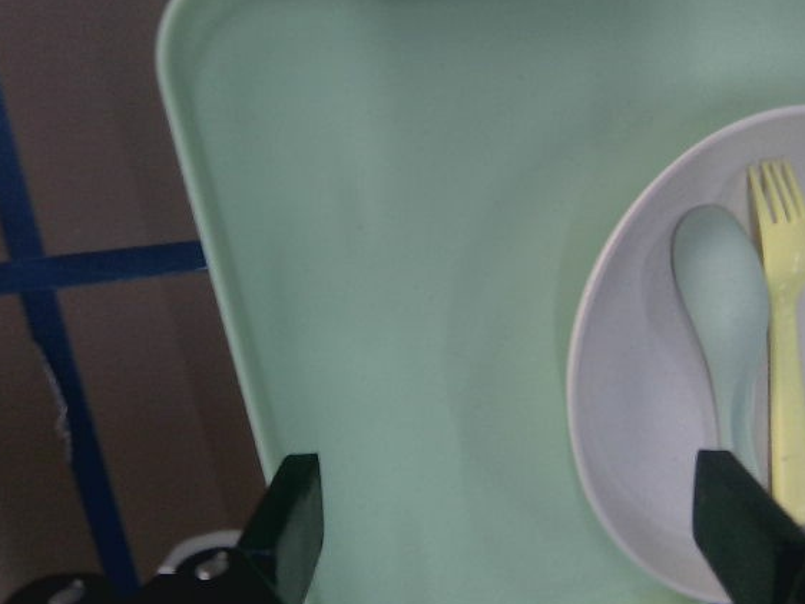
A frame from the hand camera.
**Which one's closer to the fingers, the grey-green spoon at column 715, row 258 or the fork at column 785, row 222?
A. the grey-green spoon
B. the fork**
A

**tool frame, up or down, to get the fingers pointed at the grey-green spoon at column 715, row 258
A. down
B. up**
B

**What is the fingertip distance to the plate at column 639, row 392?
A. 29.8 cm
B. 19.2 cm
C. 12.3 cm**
C

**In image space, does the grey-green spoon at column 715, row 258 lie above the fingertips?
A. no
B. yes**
B

